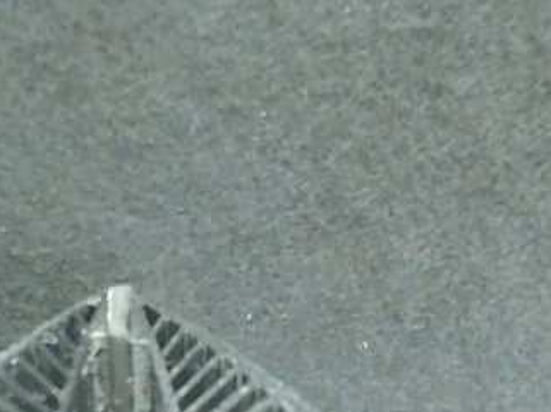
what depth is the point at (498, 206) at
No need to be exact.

The camera is 13 cm from the point at (498, 206).

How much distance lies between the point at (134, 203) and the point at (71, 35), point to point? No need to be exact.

Best guess: 3 cm.

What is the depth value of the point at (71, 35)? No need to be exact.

That's 11 cm.

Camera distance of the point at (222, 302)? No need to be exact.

Close to 12 cm.

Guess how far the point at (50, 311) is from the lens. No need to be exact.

About 12 cm from the camera.

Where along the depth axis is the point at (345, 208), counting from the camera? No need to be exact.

12 cm from the camera.

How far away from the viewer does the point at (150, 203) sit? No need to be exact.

Roughly 12 cm.

